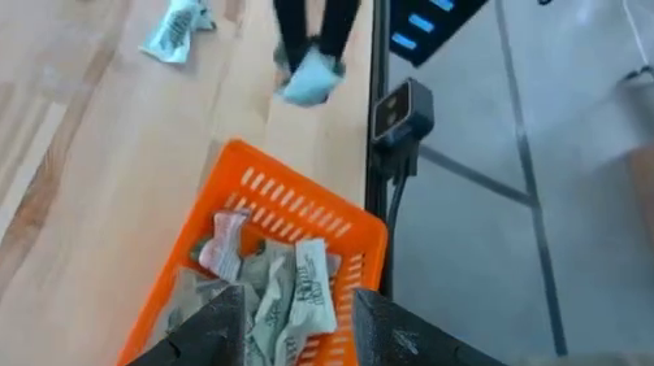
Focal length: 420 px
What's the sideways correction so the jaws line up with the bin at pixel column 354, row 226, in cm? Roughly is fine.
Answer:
Right 4 centimeters.
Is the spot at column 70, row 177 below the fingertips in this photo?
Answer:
No.
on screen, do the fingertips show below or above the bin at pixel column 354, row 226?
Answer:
Below.
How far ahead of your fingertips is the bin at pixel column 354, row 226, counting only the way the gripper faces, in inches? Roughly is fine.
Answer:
6 inches.
